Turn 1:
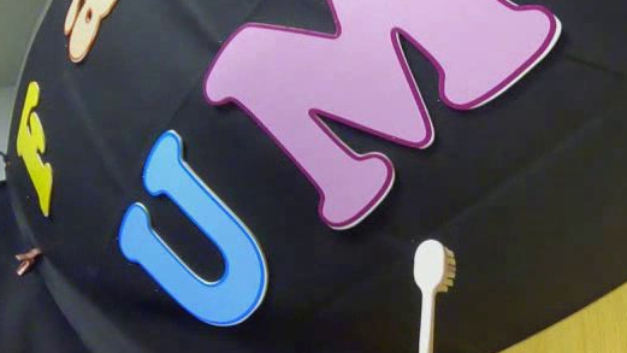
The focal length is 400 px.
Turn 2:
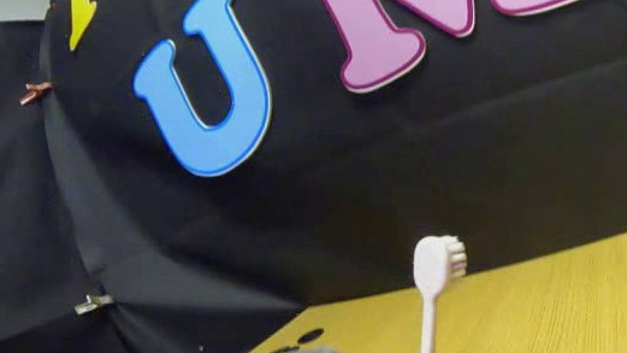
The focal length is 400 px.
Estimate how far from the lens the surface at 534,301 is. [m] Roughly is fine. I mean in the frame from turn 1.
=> Somewhere near 0.41 m.
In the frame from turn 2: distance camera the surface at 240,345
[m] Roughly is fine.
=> 0.84 m, roughly.
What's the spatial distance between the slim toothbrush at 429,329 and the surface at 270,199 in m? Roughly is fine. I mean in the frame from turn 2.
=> ~0.51 m
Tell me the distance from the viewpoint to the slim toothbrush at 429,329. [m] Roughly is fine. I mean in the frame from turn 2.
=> It's 0.14 m away.
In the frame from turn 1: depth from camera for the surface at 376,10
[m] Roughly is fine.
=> The camera is 0.39 m from the surface at 376,10.
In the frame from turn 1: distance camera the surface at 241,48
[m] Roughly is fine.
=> Roughly 0.48 m from the viewpoint.
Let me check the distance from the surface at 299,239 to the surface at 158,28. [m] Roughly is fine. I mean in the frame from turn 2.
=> ~0.52 m
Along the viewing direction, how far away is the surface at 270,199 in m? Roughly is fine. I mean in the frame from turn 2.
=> Close to 0.64 m.
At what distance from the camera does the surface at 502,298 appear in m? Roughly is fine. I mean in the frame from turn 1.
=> That's 0.43 m.
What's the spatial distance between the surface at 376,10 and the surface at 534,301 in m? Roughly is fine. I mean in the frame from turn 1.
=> That's roughly 0.45 m.
